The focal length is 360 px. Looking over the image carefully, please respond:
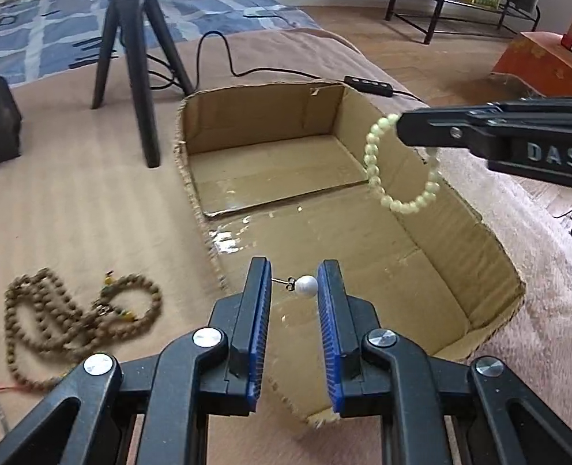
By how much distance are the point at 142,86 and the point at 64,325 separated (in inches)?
8.25

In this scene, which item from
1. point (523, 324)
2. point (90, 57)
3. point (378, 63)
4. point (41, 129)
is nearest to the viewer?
point (523, 324)

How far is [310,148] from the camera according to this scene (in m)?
0.34

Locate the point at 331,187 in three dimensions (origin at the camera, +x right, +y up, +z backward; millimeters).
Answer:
(41, 40, -311)

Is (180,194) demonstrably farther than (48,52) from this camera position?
No

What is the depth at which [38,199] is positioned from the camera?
26.2 cm

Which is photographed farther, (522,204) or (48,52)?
(48,52)

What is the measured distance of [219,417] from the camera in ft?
0.62

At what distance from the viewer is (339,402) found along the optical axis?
0.232ft

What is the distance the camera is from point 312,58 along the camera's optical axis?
483mm

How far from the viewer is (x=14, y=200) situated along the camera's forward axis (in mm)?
256

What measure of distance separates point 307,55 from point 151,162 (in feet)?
1.02

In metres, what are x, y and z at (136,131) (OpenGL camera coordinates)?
(-0.157, 0.101, -0.338)

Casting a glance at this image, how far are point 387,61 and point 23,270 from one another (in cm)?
145.4

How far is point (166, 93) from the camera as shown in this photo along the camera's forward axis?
1.260 ft

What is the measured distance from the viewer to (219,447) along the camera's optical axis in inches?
7.02

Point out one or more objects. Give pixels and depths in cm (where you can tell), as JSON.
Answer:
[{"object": "brown bead necklace", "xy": [76, 318]}, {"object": "brown blanket", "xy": [2, 231], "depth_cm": 23.5}, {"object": "open cardboard box", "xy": [492, 254], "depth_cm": 21.9}, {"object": "pearl earring", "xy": [304, 284]}, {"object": "pale green bead bracelet", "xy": [396, 168]}]

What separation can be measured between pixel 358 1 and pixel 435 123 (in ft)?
6.87
